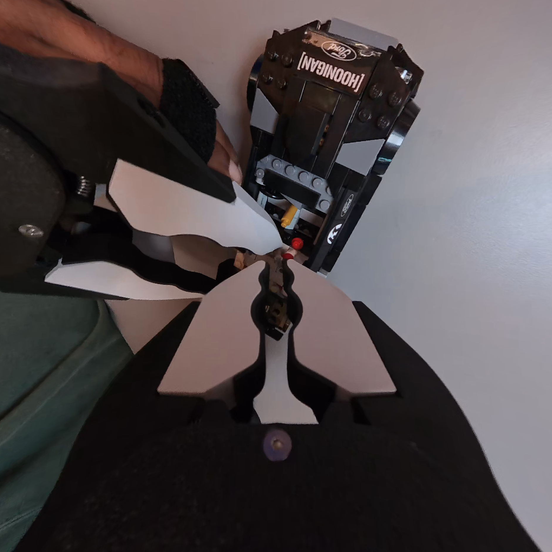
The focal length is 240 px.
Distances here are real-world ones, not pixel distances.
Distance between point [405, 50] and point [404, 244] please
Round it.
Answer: 9cm
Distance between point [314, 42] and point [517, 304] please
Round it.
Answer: 16cm
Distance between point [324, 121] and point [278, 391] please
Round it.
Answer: 24cm
